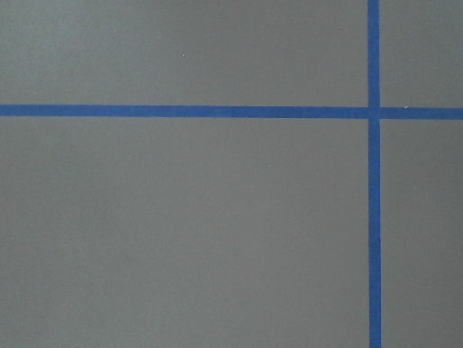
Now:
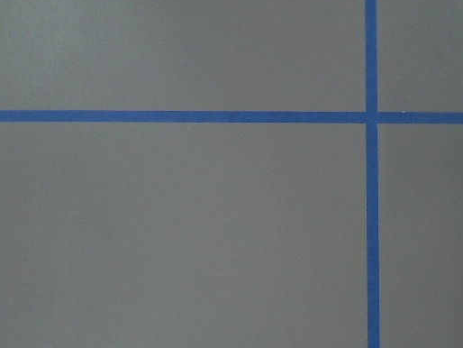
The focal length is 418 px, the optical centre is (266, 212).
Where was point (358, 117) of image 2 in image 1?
[360, 113]
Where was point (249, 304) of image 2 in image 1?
[250, 300]
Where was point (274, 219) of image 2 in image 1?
[275, 215]
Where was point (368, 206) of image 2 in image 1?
[370, 201]
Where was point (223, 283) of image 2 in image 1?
[224, 279]
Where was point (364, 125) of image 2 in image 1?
[366, 121]
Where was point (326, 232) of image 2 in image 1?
[328, 228]
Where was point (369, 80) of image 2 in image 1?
[371, 76]
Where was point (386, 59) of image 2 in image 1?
[389, 55]
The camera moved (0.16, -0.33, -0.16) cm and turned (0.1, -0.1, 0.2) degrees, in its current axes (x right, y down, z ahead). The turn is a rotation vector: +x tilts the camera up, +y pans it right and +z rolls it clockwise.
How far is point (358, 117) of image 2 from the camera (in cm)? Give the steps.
Match in image 1: (360, 113)
Lens distortion: small
With the camera's turn undone = (360, 113) rotated by (-0.1, 0.1, -0.2) degrees = (360, 113)
Disparity in y = 113 - 117 = -4 px, too small to triangulate
Depth ≈ 35.1 cm
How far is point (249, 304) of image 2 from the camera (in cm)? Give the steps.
Match in image 1: (250, 300)
Lens distortion: small
With the camera's turn undone = (250, 300) rotated by (-0.1, 0.1, -0.2) degrees = (251, 301)
Disparity in y = 301 - 304 = -3 px, too small to triangulate
Depth ≈ 34.7 cm
